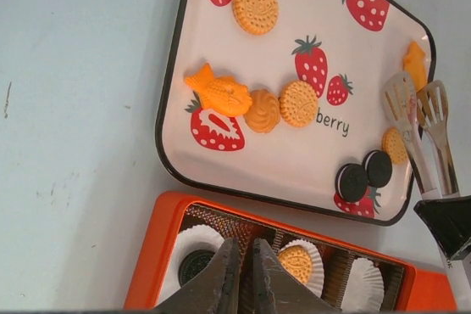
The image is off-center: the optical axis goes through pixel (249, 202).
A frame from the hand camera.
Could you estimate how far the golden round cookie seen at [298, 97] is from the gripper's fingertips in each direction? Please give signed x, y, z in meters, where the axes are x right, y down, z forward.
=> 0.052, -0.126, 0.224
